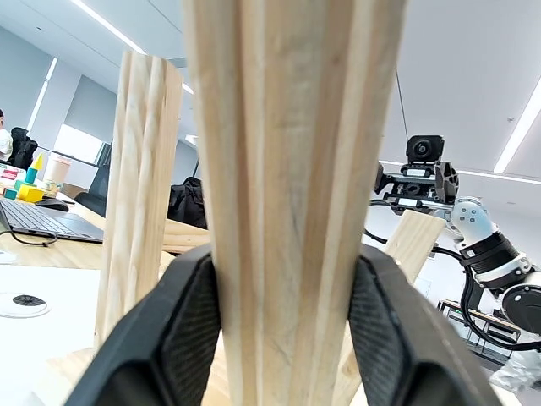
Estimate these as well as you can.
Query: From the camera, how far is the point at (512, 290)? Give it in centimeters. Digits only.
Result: 32.8
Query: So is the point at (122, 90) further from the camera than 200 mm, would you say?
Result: no
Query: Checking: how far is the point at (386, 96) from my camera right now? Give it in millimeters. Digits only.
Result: 59
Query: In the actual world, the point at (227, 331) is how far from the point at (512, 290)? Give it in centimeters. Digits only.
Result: 40.3
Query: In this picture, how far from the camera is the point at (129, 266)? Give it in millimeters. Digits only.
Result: 165
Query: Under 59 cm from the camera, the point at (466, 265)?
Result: yes
